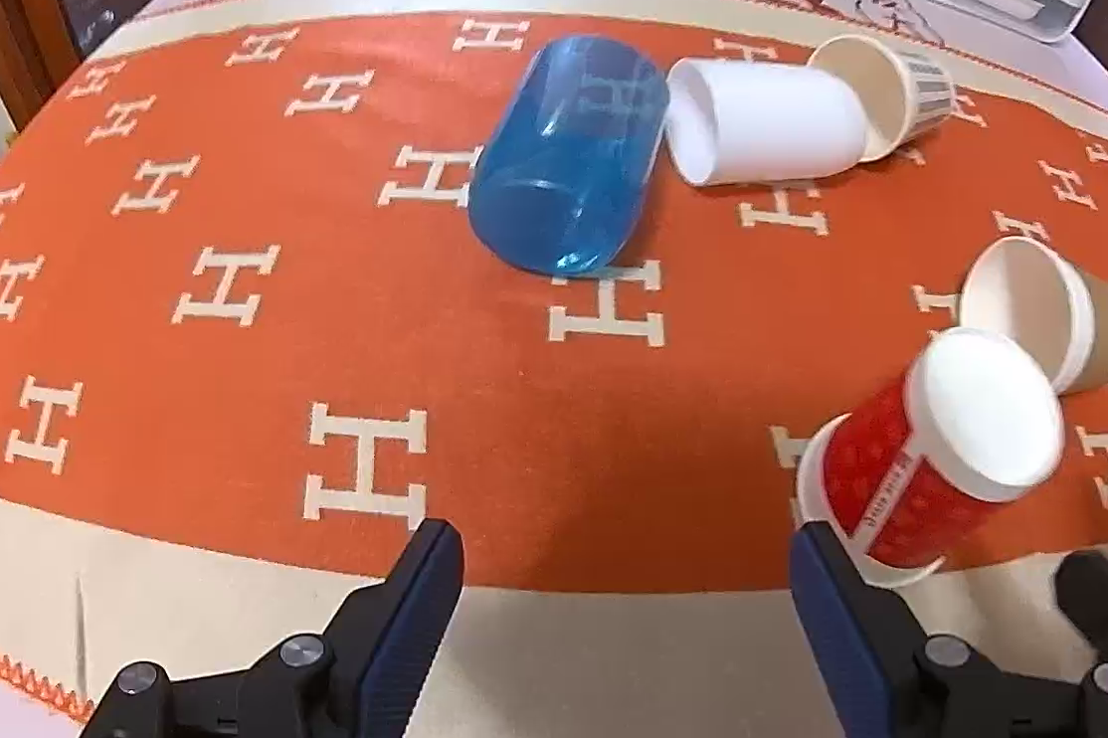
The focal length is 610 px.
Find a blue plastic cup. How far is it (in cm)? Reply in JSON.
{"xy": [564, 167], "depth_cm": 22.5}
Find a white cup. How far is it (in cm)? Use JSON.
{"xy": [741, 121], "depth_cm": 26.2}
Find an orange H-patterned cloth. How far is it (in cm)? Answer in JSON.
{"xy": [227, 342], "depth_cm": 22.3}
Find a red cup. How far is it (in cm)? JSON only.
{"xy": [962, 436], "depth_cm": 15.1}
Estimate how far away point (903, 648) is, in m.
0.078
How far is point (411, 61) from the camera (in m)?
0.343
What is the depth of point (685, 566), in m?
0.202
